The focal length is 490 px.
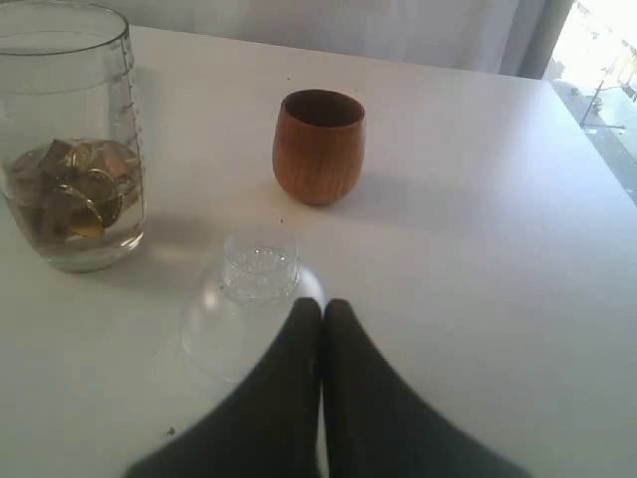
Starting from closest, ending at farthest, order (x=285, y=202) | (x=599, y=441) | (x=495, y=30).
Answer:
(x=599, y=441), (x=285, y=202), (x=495, y=30)

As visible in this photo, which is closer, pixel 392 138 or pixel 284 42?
pixel 392 138

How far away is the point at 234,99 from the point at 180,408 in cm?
38.7

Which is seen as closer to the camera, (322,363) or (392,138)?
(322,363)

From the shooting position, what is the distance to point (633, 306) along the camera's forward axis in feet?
1.176

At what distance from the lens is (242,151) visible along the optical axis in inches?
18.80

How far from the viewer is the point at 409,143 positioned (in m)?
0.523

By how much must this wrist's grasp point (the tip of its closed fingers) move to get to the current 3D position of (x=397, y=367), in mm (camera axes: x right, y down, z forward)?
(47, 57, 177)

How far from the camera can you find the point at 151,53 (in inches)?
25.82

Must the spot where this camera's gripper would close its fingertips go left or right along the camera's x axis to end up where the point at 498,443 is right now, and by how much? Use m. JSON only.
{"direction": "right", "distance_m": 0.095}

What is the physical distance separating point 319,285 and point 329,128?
116mm

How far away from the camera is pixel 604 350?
0.324 meters

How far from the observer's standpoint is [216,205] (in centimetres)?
40.6

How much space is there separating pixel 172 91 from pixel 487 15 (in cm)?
47.2

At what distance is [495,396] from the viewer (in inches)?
11.31

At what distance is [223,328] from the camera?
30.7 centimetres

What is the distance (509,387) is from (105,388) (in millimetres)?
230

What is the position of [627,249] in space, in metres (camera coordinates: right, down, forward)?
(0.258, 0.027, 0.412)

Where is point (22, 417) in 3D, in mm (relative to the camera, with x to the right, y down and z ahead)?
(-150, 102, 252)

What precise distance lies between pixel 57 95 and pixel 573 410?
33.0 cm

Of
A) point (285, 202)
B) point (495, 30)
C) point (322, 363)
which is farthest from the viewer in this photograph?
point (495, 30)

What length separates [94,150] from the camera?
11.07 inches

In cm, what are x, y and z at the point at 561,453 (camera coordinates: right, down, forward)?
(13.0, 12.6, 26.4)

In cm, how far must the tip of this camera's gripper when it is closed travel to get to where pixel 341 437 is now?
5.3

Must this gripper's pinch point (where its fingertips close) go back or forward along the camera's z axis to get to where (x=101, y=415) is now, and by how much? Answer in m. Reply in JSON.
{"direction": "forward", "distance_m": 0.137}

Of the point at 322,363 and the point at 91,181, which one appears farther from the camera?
the point at 91,181

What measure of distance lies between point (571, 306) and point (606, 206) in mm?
157
